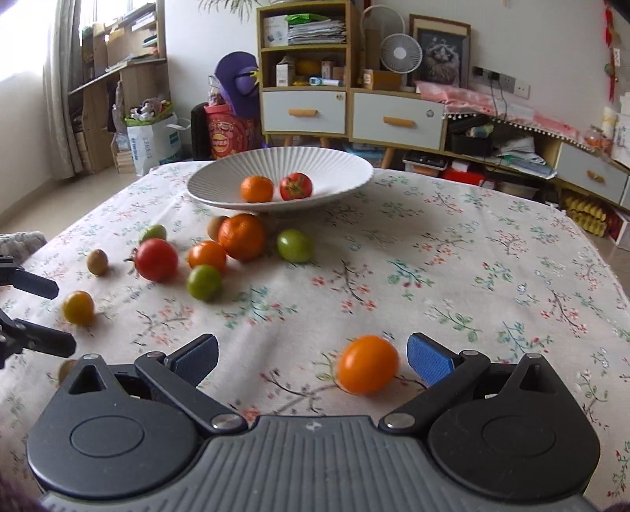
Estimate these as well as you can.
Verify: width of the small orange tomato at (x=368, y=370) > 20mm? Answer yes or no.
yes
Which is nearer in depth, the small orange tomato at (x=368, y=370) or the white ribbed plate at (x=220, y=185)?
small orange tomato
